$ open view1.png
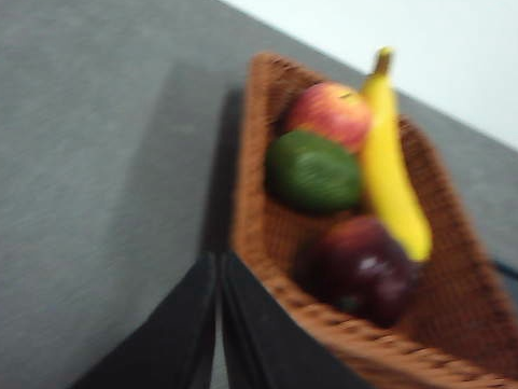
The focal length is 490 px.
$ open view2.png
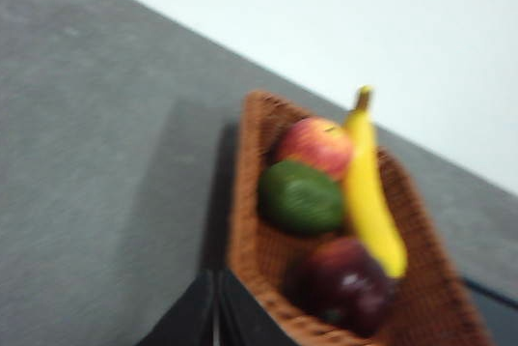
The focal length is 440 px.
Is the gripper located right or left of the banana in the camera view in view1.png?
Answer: Left.
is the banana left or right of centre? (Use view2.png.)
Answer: Right.
